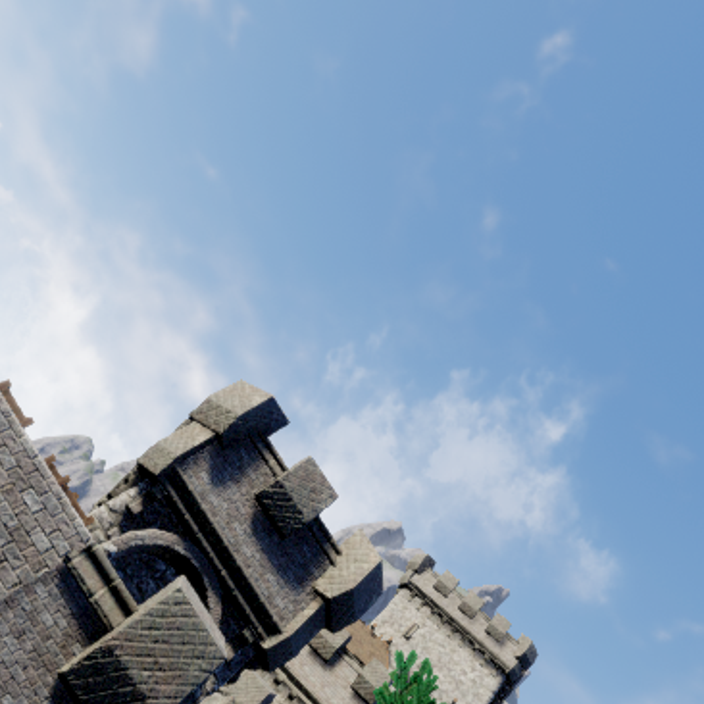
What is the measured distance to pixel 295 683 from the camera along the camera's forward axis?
30985mm

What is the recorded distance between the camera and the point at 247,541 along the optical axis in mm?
15535

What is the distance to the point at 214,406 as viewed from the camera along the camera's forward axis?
54.6 ft

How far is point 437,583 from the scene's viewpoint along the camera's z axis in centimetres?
4929

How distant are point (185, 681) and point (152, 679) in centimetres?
47

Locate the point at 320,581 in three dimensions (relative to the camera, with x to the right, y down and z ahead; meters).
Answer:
(-0.74, 5.89, 15.97)

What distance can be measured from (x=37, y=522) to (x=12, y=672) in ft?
6.55

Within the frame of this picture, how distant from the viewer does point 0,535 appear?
30.8 ft

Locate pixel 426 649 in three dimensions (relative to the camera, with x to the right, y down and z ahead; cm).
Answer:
(573, 2219, 4601)

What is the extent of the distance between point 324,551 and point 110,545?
520 centimetres

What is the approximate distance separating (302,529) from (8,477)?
8.21m

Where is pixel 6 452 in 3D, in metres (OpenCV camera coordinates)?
(-5.22, 1.54, 9.86)

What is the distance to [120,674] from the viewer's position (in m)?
8.94

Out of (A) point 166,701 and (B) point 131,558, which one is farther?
(B) point 131,558

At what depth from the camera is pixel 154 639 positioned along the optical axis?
9280mm

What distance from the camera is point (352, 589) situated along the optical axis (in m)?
15.8

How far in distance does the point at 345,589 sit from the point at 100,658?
25.5 feet

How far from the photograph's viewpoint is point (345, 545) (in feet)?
55.7

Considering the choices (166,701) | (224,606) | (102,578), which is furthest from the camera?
(224,606)

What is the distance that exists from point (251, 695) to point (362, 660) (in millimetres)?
18496

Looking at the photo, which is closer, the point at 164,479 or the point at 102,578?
the point at 102,578

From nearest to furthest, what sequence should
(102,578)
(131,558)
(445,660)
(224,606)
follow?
1. (102,578)
2. (224,606)
3. (131,558)
4. (445,660)

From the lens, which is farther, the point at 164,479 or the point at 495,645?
the point at 495,645
